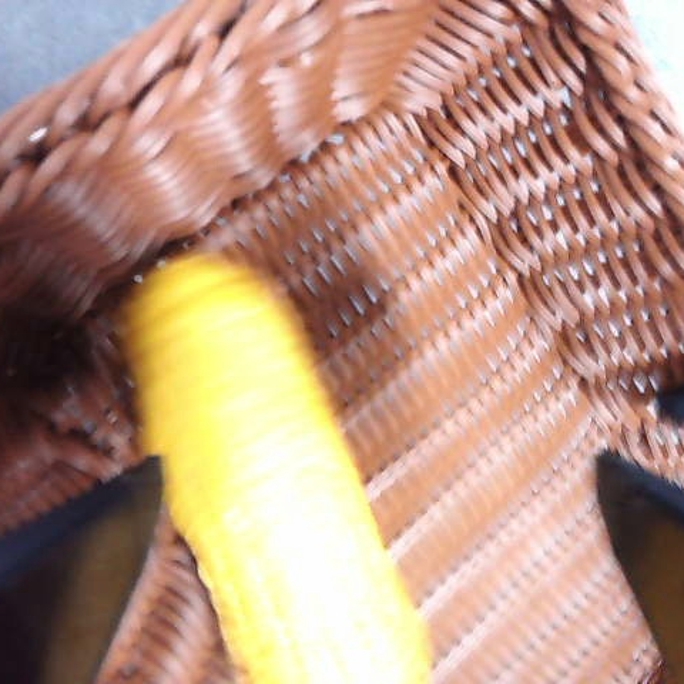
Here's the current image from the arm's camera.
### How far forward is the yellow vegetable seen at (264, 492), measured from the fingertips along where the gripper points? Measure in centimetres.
It's 5.6cm.

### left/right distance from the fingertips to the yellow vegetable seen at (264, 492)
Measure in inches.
It's 1.4in to the left.

